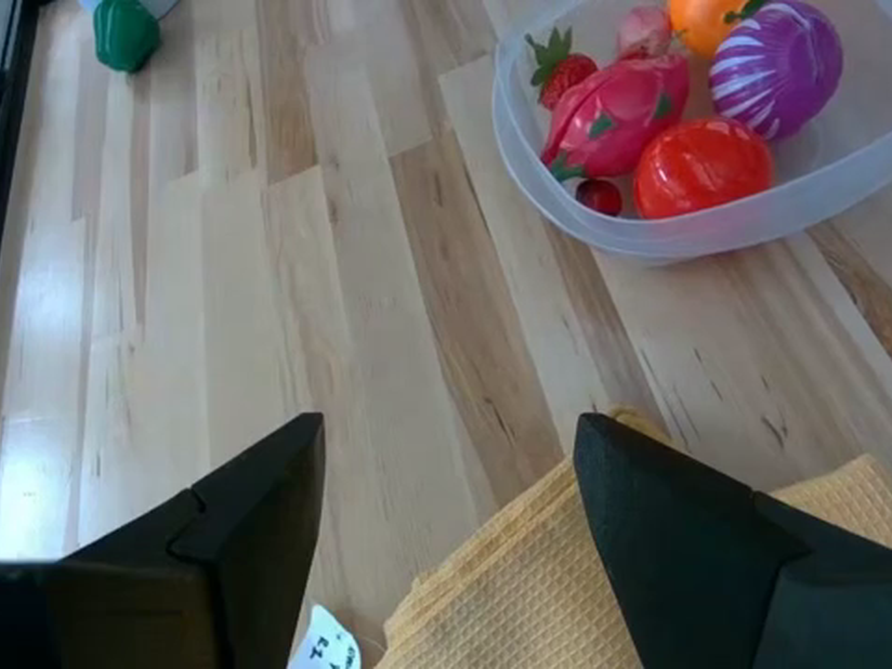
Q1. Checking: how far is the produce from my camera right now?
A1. 274 millimetres

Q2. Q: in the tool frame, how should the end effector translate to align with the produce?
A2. 91 millimetres to the right and 62 millimetres up

